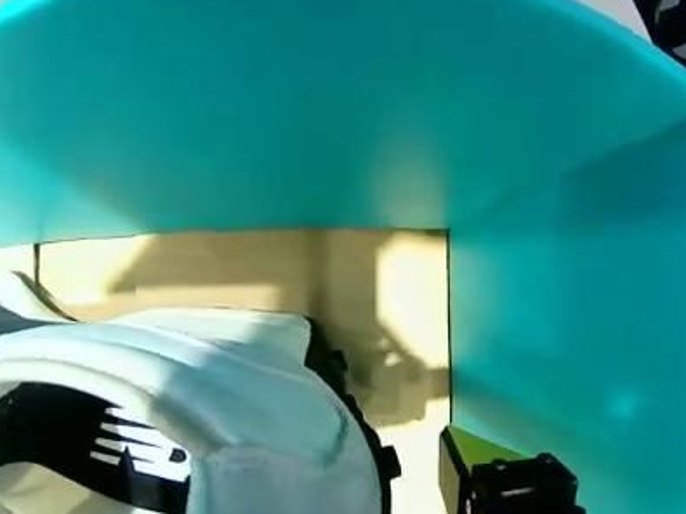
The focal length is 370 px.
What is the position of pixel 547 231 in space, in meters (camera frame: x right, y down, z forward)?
(0.060, -0.009, 0.097)

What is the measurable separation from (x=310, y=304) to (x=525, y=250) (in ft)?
0.306

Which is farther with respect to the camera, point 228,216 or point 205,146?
point 228,216

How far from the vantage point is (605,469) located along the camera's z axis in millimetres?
64

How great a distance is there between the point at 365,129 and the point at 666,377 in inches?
3.28

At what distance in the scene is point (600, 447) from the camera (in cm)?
6.7

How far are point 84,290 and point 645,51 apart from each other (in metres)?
0.209

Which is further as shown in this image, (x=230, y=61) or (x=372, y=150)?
(x=372, y=150)

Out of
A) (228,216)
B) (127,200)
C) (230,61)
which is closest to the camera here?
(230,61)

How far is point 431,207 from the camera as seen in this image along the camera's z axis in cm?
13.4

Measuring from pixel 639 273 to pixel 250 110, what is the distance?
88 mm

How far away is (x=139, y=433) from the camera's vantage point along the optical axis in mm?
101

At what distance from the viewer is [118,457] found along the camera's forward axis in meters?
0.100

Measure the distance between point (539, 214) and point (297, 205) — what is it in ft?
0.265

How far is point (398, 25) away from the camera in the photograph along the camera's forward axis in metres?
0.041

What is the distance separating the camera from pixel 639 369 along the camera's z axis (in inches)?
2.33

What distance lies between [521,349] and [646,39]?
0.402 m

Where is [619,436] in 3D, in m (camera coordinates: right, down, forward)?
(0.065, 0.042, 0.062)

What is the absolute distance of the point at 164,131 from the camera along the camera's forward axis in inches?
2.65

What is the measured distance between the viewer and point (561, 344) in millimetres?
89

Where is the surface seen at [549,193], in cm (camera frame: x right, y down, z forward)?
(6.0, -2.0, 9.6)

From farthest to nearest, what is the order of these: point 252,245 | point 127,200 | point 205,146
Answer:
1. point 252,245
2. point 127,200
3. point 205,146
